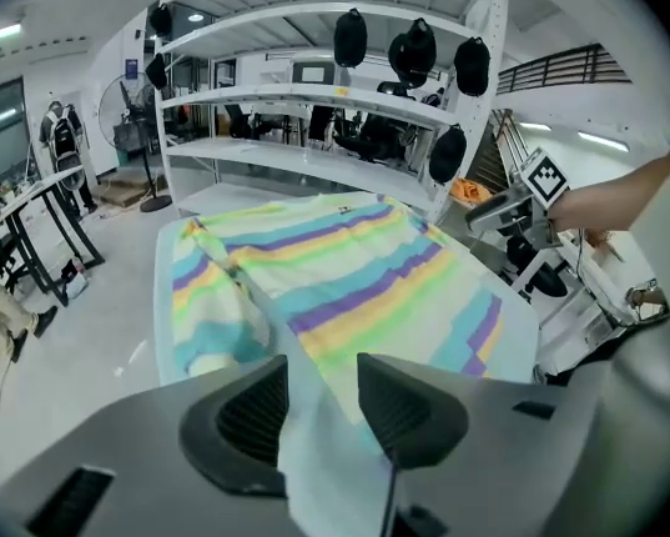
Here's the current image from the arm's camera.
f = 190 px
Determine whether pixel [290, 349] is positioned at a distance of less than 3 inches from the camera.
(A) No (B) Yes
Answer: A
Determine whether pixel [174, 190] is positioned at a distance of less than 20 inches from the camera.
(A) Yes (B) No
Answer: B
Determine whether pixel [342, 139] is positioned at a distance of less than 43 inches from the camera.
(A) No (B) Yes
Answer: A
Determine whether pixel [192, 109] is positioned at a distance of less than 300 inches from the camera.
(A) No (B) Yes
Answer: B
Determine whether pixel [273, 329] is positioned at a distance of less than 6 inches from the camera.
(A) No (B) Yes
Answer: A
Determine whether pixel [227, 146] is positioned at a distance of less than 20 inches from the camera.
(A) Yes (B) No
Answer: B
